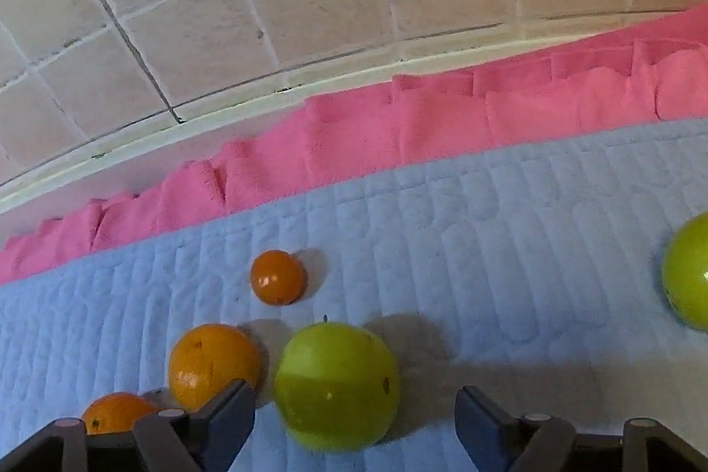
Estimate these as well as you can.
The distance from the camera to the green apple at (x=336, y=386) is 6 inches.
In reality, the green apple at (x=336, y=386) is 2 inches wide.
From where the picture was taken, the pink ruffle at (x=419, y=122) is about 10 inches away.
